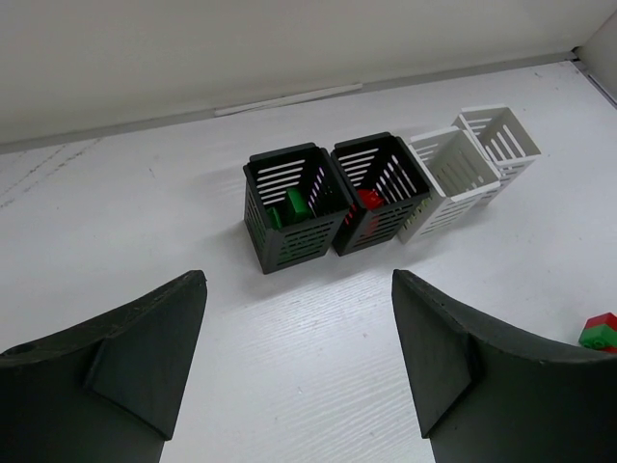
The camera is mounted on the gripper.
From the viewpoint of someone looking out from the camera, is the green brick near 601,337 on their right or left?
right
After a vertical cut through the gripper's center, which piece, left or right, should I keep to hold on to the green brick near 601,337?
right
